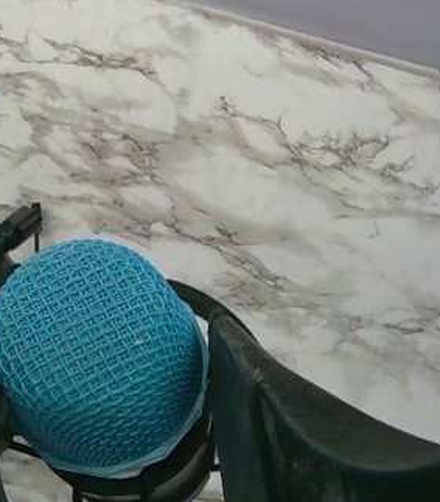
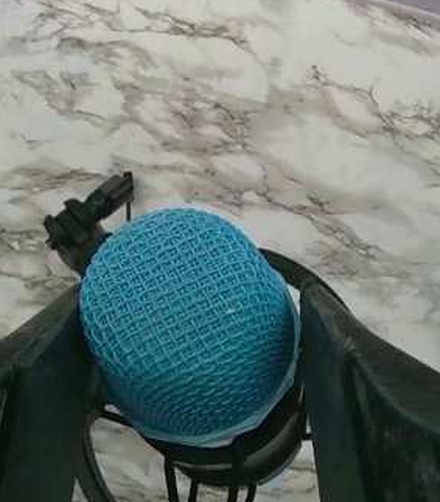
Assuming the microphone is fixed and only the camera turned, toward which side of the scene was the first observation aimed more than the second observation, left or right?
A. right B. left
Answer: A. right
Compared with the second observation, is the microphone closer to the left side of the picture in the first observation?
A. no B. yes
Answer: B. yes
